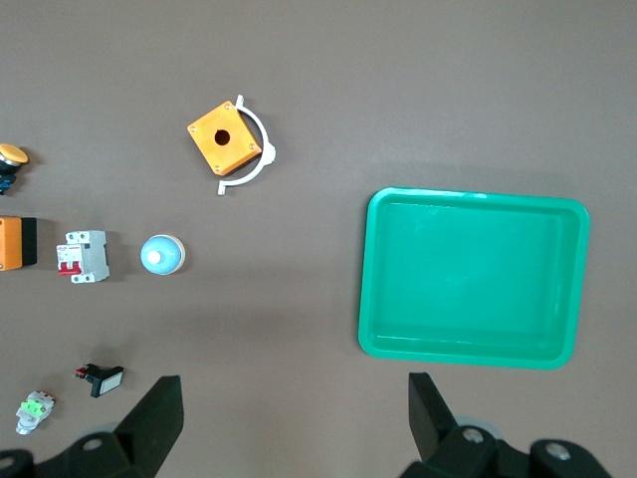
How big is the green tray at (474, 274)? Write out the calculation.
Real span ≈ 32.9 cm
Edge pixels: (363, 270), (581, 285)
Apparent span = √((581 - 363)² + (285 - 270)²) = 219 px
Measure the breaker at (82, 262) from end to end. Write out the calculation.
Real span ≈ 7.6 cm
Edge pixels: (81, 231), (84, 282)
Apparent span = √((84 - 81)² + (282 - 231)²) = 51 px
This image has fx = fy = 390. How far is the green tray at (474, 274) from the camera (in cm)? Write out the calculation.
Distance from the camera = focal length × real span / apparent span = 390 × 32.9 / 219 = 58.6 cm
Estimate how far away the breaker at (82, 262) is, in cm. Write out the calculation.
Distance from the camera = focal length × real span / apparent span = 390 × 7.6 / 51 = 58.1 cm
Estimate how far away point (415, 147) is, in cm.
59.0
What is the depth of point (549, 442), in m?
0.100
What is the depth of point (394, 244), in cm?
60.4
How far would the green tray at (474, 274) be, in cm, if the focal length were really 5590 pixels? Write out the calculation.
Distance from the camera = focal length × real span / apparent span = 5590 × 32.9 / 219 = 839.8 cm
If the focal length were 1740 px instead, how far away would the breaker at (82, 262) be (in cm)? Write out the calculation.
Distance from the camera = focal length × real span / apparent span = 1740 × 7.6 / 51 = 259.3 cm
